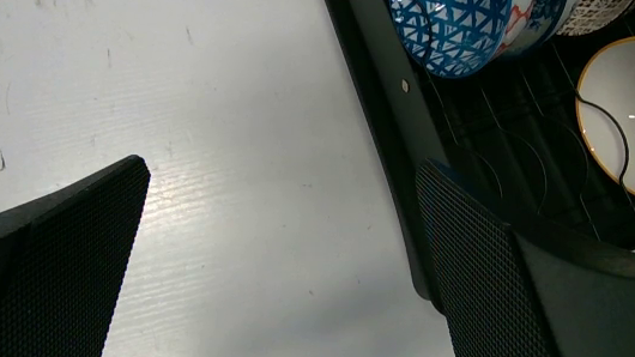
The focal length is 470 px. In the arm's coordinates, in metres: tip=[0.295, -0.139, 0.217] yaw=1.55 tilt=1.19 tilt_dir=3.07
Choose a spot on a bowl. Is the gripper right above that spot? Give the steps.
Bowl: pixel (632, 78)
Spot straight below the gripper: (253, 219)
Error right in the image ≈ 0.250 m
Error up in the image ≈ 0.091 m
Image right, in the arm's axes = (cos(yaw), sin(yaw)) = (cos(1.55), sin(1.55)) = (0.021, 1.000)
Image up, in the arm's axes = (-sin(yaw), cos(yaw)) = (-1.000, 0.021)
Move = error right × image right + error up × image up = 0.250 × (0.021, 1.000) + 0.091 × (-1.000, 0.021) = (-0.086, 0.252) m
New position = tip + move = (0.295, -0.139) + (-0.086, 0.252) = (0.209, 0.113) m
Length of the move = √((-0.086)² + 0.252²) = 0.266 m
Lined up (within 0.02 m)? 0.266 ≥ 0.02, so no
